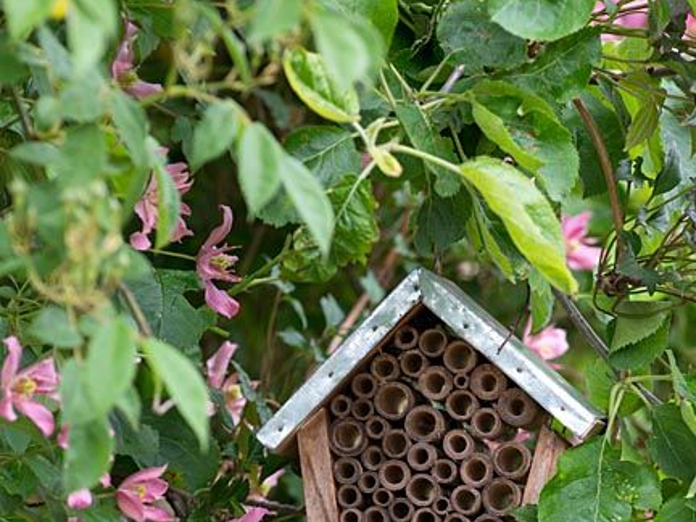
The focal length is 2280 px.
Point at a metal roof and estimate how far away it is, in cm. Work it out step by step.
Position in the image: (458, 323)
Endpoints: (284, 403), (542, 358)
Span in pixels = √((542 - 284)² + (403 - 358)²) = 262 px
True span ≈ 14.2 cm
Distance = focal length × true span / span in pixels = 2280 × 14.2 / 262 = 123.6 cm
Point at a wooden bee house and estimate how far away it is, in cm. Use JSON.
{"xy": [427, 492], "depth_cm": 125.7}
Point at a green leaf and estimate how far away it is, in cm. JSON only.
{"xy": [587, 514], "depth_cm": 117.9}
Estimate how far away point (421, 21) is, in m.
1.229
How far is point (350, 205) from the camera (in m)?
1.182
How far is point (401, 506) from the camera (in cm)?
126.1
